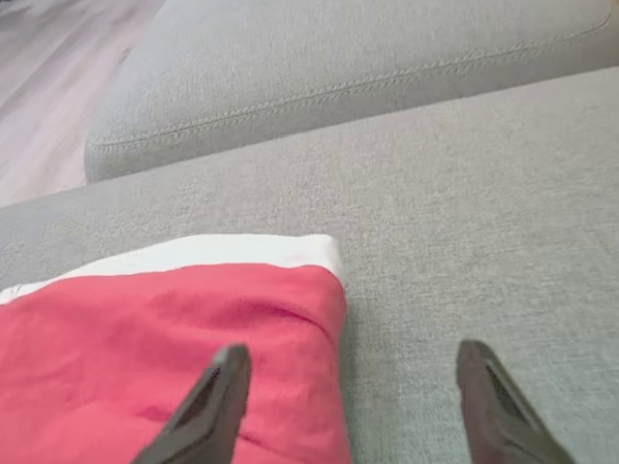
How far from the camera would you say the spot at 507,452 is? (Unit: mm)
Looks like 74 millimeters.

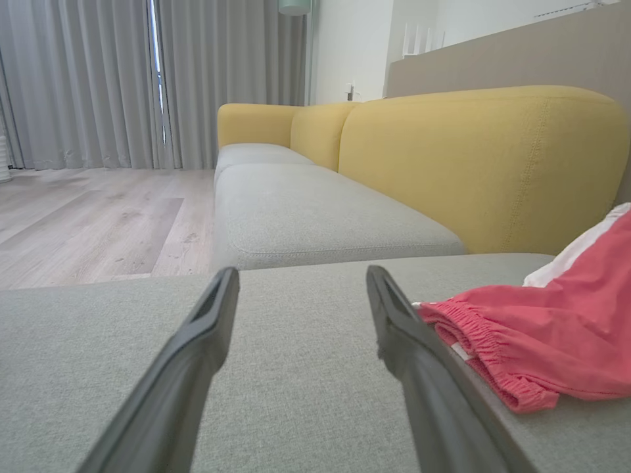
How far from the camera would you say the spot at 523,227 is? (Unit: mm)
Looks like 716 millimeters.

